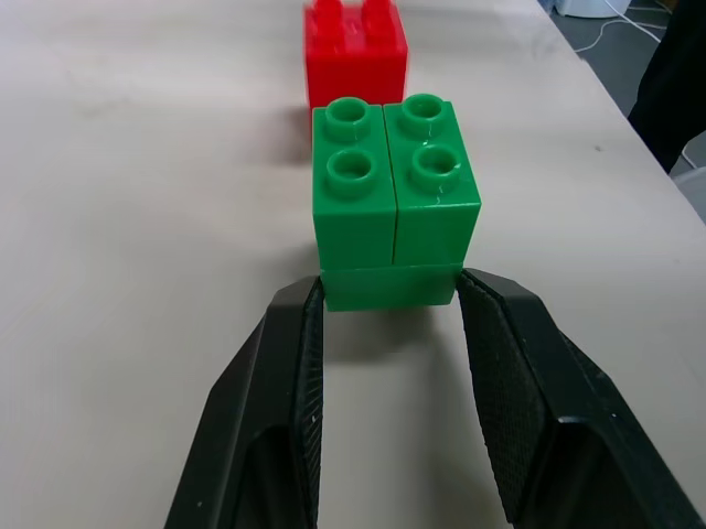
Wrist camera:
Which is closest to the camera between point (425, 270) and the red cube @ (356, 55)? point (425, 270)
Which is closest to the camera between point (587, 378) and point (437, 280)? point (587, 378)
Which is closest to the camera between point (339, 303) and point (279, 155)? point (339, 303)
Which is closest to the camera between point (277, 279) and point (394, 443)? point (394, 443)
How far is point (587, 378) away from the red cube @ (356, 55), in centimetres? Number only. 10.5
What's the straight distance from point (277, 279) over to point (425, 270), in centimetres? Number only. 3.8
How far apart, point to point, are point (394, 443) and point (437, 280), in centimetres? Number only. 3.9
